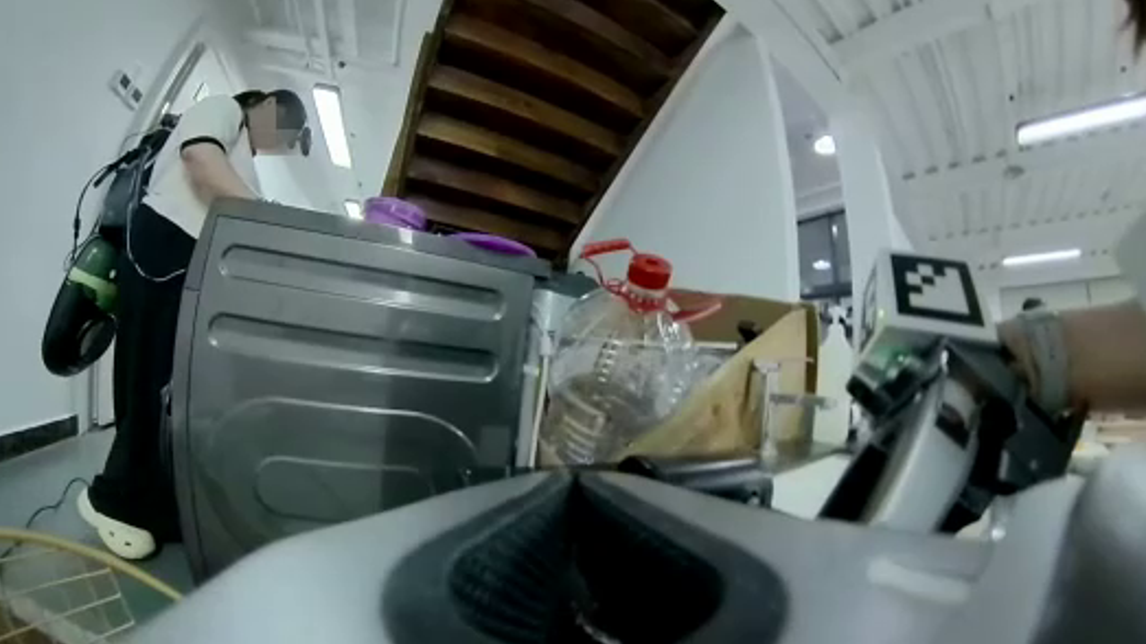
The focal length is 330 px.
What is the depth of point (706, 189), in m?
1.468
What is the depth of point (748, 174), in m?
1.258
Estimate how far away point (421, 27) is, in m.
1.389
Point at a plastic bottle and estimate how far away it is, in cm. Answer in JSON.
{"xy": [625, 351], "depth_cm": 46.5}
